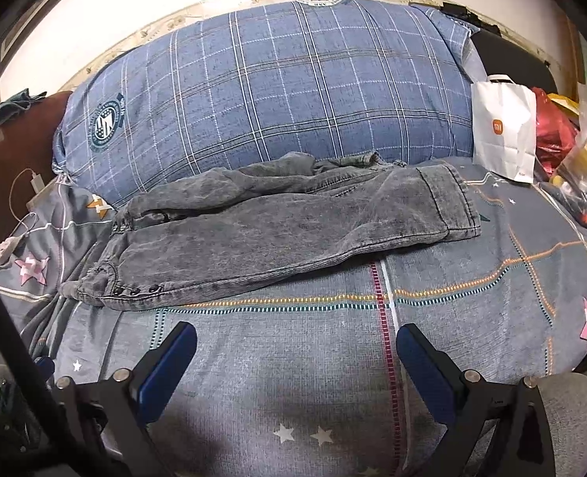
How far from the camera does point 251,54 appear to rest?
0.409 meters

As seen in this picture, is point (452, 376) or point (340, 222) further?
point (340, 222)

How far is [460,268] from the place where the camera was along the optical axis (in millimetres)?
217

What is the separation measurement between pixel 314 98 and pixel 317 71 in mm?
68

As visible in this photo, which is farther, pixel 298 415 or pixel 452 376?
pixel 298 415

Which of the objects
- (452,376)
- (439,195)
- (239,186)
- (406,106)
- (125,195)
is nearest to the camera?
(452,376)

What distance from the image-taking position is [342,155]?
1.611 feet

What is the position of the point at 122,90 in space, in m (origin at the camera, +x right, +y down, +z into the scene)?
(-0.436, -0.389, 0.413)

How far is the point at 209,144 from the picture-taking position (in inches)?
18.65

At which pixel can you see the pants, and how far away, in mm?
(274, 232), 306 mm

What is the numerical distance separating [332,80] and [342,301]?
451mm

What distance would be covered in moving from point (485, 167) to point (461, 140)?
9.8 cm

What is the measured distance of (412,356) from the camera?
8.9 cm

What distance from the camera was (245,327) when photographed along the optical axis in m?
0.213

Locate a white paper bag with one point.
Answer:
(506, 130)

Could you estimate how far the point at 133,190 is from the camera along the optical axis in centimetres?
50.3

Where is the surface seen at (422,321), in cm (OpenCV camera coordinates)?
(11.8, 7.4, 18.8)

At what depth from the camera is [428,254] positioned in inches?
9.35

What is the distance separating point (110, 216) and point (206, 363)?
548 millimetres
